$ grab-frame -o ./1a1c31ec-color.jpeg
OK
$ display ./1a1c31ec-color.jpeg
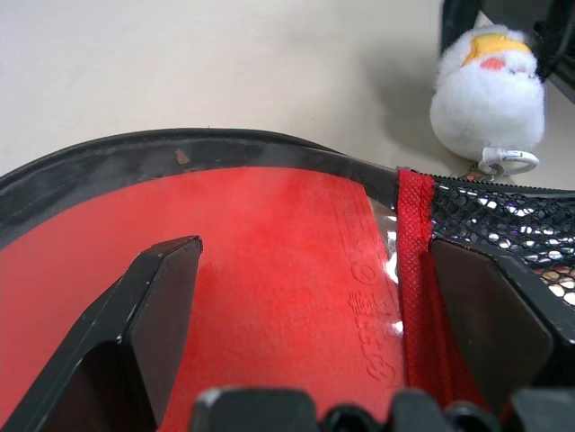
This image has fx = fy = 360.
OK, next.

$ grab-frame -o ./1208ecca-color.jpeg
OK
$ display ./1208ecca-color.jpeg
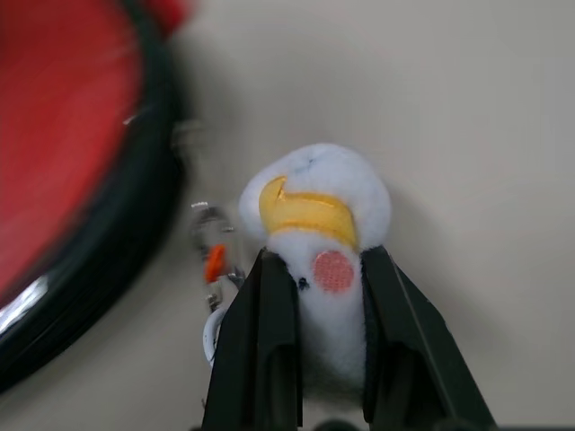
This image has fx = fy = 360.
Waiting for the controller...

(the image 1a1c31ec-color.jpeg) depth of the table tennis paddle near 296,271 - 11.0 cm.
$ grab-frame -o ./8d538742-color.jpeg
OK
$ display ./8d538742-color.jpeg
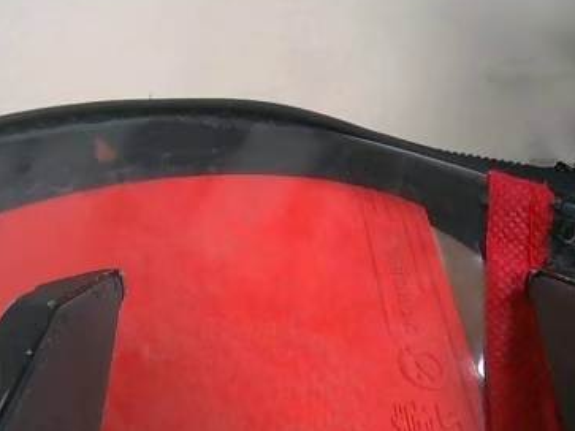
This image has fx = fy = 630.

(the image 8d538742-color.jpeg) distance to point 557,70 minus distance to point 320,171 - 5.0 cm.
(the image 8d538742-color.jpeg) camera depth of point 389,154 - 13.6 cm.
